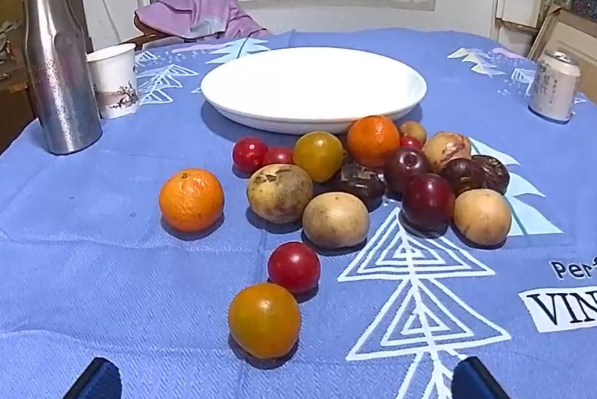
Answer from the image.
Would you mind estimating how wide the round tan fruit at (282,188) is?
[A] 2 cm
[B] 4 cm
B

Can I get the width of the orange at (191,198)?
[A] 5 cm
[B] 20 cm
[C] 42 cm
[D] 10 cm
A

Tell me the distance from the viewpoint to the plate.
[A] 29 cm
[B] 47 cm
B

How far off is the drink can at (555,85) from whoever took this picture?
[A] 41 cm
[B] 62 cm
A

